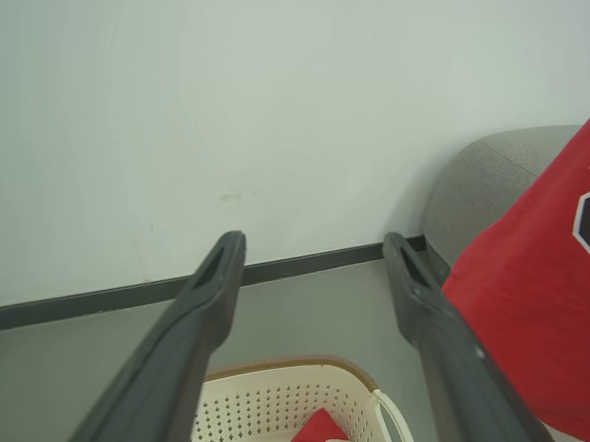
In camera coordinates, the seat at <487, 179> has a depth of 53 cm.
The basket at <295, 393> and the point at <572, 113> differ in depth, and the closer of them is the basket at <295, 393>.
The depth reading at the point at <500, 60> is 58 cm.
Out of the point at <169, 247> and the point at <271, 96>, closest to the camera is the point at <271, 96>.
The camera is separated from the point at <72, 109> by 43 cm.
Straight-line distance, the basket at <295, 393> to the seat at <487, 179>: 43 cm.
